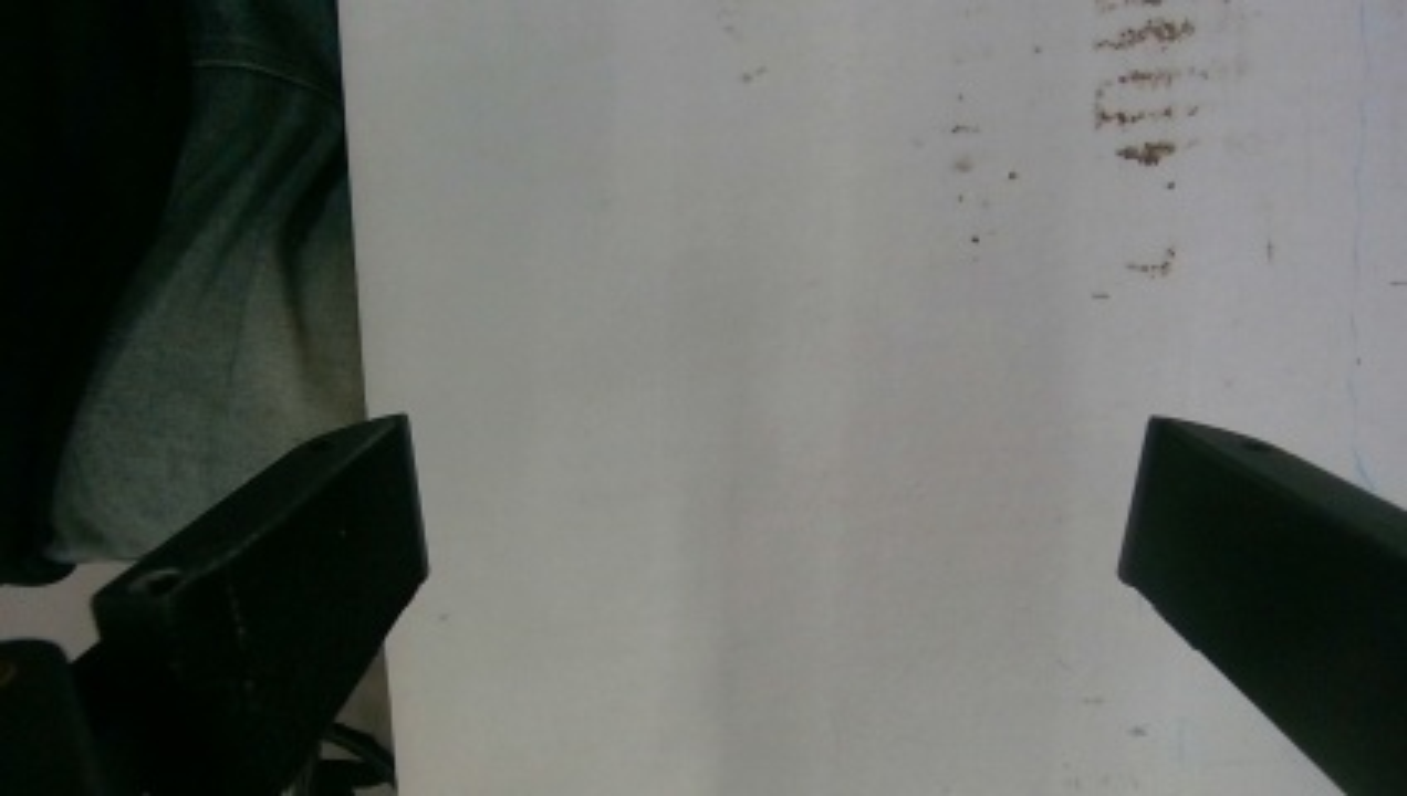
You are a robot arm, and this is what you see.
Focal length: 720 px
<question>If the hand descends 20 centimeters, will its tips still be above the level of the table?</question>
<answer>No.</answer>
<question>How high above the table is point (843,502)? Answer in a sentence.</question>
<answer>Measured up from the table, point (843,502) is at 0.0 centimeters.</answer>
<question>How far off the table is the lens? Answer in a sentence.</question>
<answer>The camera is 21.9 centimeters above the table.</answer>
